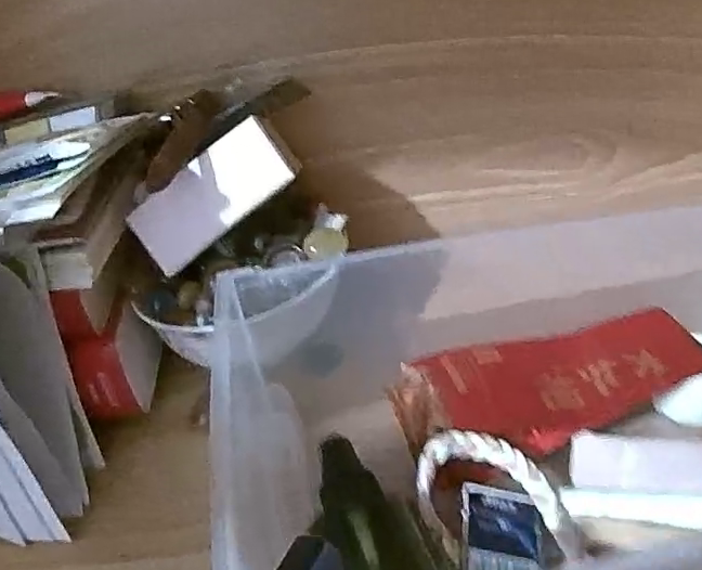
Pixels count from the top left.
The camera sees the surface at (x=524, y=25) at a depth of 32.1 cm.
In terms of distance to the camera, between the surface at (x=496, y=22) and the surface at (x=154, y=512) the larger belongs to the surface at (x=496, y=22).
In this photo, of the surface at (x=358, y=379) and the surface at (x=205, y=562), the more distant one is the surface at (x=358, y=379).
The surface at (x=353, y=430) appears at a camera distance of 28.8 cm.
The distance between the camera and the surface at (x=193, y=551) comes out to 24.7 cm.
